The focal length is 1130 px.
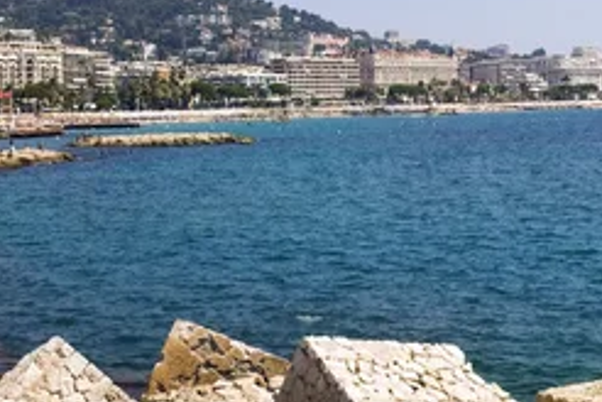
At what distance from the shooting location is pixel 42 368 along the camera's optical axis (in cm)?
1183

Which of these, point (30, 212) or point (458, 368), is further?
point (30, 212)

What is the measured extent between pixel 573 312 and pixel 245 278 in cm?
910

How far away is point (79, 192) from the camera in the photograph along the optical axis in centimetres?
5758

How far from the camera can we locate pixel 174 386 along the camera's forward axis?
13683mm

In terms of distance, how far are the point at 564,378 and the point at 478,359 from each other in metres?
1.77

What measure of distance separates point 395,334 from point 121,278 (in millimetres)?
9895

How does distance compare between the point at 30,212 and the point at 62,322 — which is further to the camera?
the point at 30,212

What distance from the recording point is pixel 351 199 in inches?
1980

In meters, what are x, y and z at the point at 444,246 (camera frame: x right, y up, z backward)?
(4.21, -1.33, -32.93)

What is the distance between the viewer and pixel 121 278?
28288mm

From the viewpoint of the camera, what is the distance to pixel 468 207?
149 feet

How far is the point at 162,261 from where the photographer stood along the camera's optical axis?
31.4m

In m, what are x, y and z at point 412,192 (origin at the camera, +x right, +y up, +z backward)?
(5.34, 0.41, -53.70)

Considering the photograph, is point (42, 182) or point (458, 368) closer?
point (458, 368)

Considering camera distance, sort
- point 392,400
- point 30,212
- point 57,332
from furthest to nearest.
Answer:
point 30,212, point 57,332, point 392,400

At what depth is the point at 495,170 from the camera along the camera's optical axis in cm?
6876

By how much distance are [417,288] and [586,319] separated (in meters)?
5.26

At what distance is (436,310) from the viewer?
22482 mm

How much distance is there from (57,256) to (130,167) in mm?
46009

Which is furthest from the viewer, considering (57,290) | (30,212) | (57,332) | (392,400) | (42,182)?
(42,182)

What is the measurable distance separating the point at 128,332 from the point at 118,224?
799 inches

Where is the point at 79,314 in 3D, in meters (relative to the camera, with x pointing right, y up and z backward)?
(-4.42, -2.28, -23.25)
